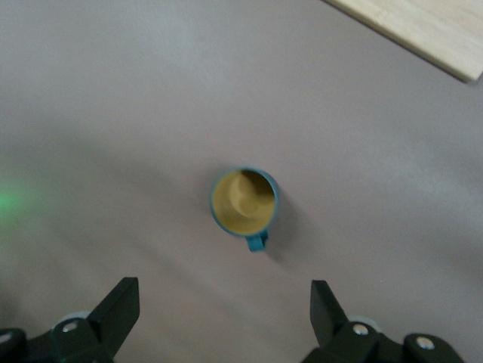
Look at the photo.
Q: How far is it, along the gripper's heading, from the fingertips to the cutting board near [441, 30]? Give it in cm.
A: 23.1 centimetres
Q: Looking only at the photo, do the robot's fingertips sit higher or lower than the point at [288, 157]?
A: lower
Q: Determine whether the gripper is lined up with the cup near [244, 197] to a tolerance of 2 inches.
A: yes
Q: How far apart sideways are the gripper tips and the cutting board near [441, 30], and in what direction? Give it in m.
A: 0.265 metres to the right
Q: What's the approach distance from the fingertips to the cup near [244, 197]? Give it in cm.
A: 27.7 centimetres
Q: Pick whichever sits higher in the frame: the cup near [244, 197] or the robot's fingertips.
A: the cup near [244, 197]
